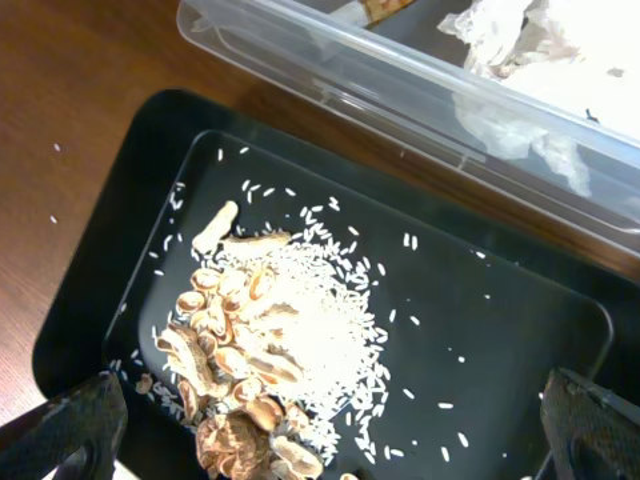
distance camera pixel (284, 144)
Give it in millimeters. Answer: About 239 millimeters
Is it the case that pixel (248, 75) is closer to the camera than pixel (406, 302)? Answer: No
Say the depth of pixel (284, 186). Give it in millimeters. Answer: About 249 millimeters
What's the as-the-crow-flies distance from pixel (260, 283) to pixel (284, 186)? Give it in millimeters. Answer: About 57 millimeters
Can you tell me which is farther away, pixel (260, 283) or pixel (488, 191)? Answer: Pixel (260, 283)
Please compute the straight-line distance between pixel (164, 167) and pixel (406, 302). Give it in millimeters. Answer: About 164 millimeters
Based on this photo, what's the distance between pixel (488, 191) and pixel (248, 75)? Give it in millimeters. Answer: About 159 millimeters
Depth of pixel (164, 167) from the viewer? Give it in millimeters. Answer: About 266 millimeters
